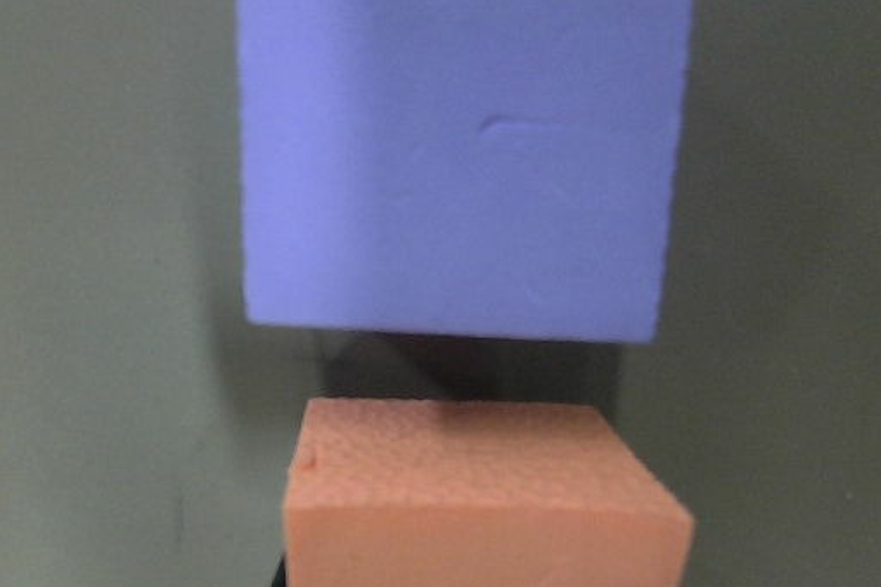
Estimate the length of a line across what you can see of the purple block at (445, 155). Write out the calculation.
Real size ~ 6.2 cm
Endpoints: (243, 155), (674, 155)
Apparent size = 674 - 243 = 431 px
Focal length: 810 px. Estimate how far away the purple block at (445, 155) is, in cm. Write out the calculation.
Distance from the camera = focal length * real size / apparent size = 810 * 6.2 / 431 = 11.7 cm
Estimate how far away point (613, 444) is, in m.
0.149
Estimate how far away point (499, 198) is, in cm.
11.7
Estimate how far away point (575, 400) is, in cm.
18.7
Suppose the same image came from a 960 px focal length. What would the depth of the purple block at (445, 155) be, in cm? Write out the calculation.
Distance from the camera = focal length * real size / apparent size = 960 * 6.2 / 431 = 13.8 cm
